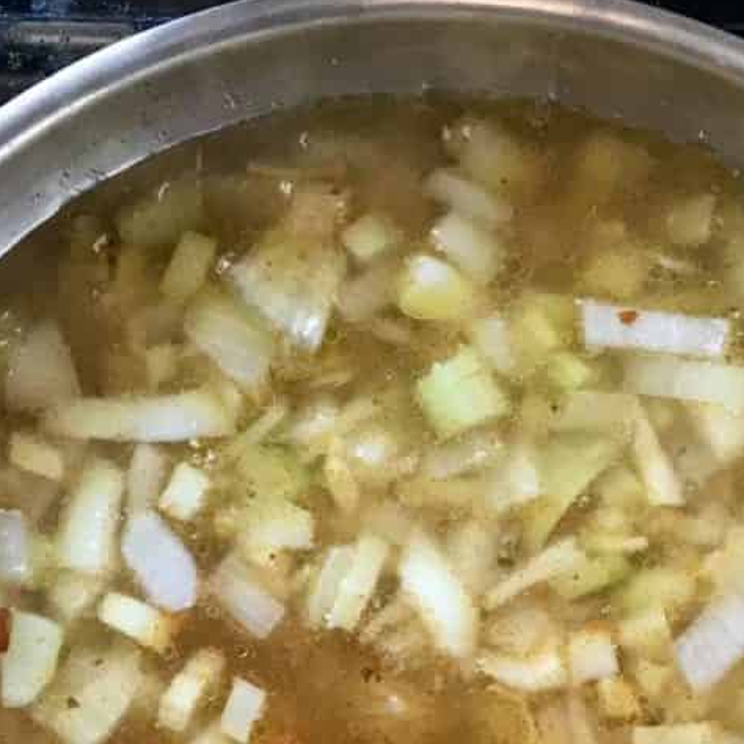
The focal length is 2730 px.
The maximum extent of the diced white onion piece at 143,418 is roughly 3.4cm.
For the diced white onion piece at 143,418, the width is 0.8cm.
In this image, the depth of the diced white onion piece at 143,418 is roughly 48.1cm.
